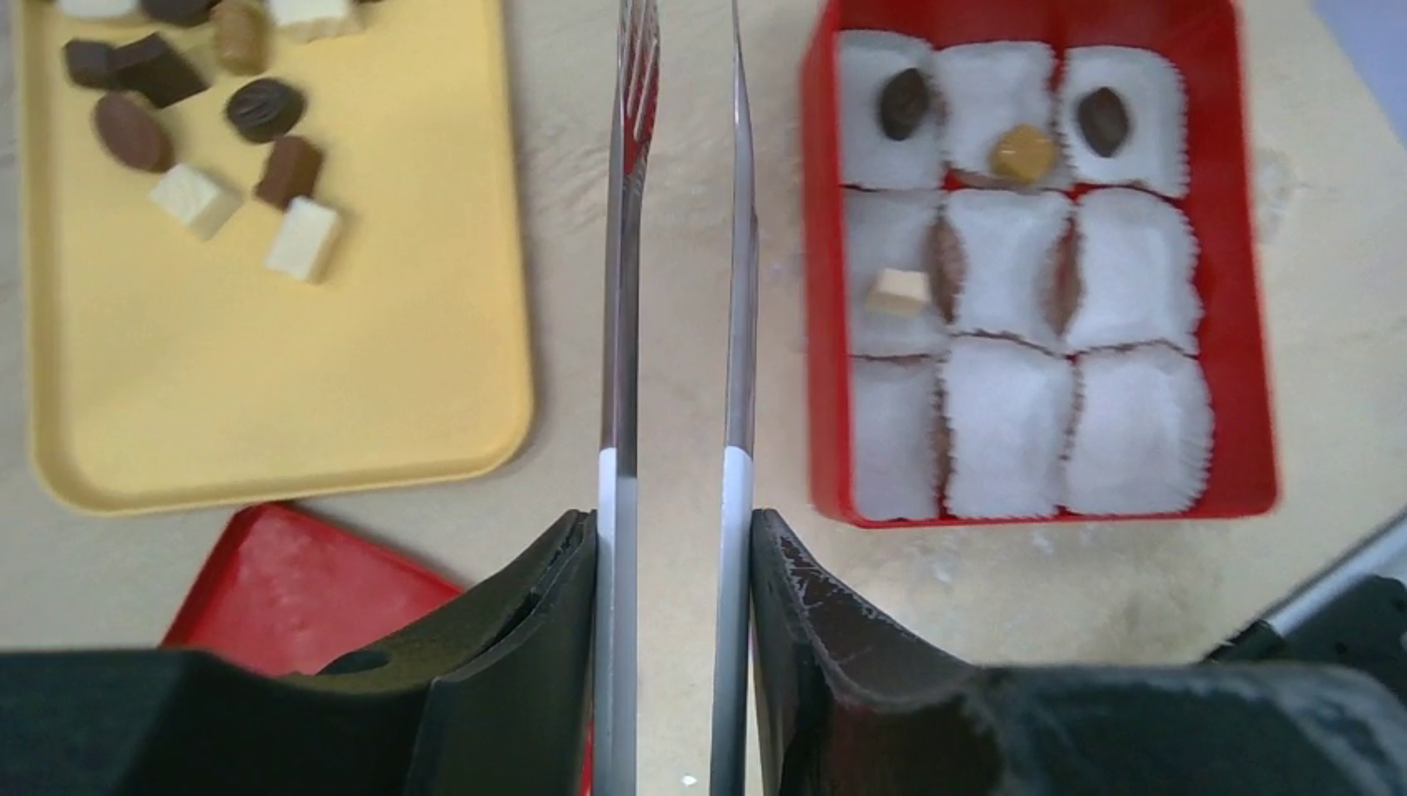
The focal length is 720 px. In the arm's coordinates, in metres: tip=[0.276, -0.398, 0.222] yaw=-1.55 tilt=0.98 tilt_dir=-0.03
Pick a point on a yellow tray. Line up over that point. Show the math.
Yellow tray: at (236, 385)
Spot straight below the gripper: (661, 515)
Gap right in the image ≈ -0.202 m
Gap up in the image ≈ 0.059 m
Image right, in the arm's axes = (cos(yaw), sin(yaw)) = (cos(-1.55), sin(-1.55)) = (0.021, -1.000)
Image up, in the arm's axes = (-sin(yaw), cos(yaw)) = (1.000, 0.021)
Move = gap right × image right + gap up × image up = -0.202 × (0.021, -1.000) + 0.059 × (1.000, 0.021) = (0.055, 0.203) m
Target = tip + move = (0.276, -0.398) + (0.055, 0.203) = (0.331, -0.195) m
Length of the move = √(0.055² + 0.203²) = 0.210 m
Lined up to begin with (within 0.02 m)? 0.210 ≥ 0.02, so no
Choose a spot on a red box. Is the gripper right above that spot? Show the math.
Red box: at (1228, 332)
Spot straight below the gripper: (661, 515)
Gap right in the image ≈ 0.269 m
Gap up in the image ≈ 0.087 m
Image right, in the arm's axes = (cos(yaw), sin(yaw)) = (cos(-1.55), sin(-1.55)) = (0.021, -1.000)
Image up, in the arm's axes = (-sin(yaw), cos(yaw)) = (1.000, 0.021)
Move = gap right × image right + gap up × image up = 0.269 × (0.021, -1.000) + 0.087 × (1.000, 0.021) = (0.093, -0.267) m
Target = tip + move = (0.276, -0.398) + (0.093, -0.267) = (0.369, -0.665) m
Length of the move = √(0.093² + (-0.267)²) = 0.283 m
Lined up (within 0.02 m)? 0.283 ≥ 0.02, so no
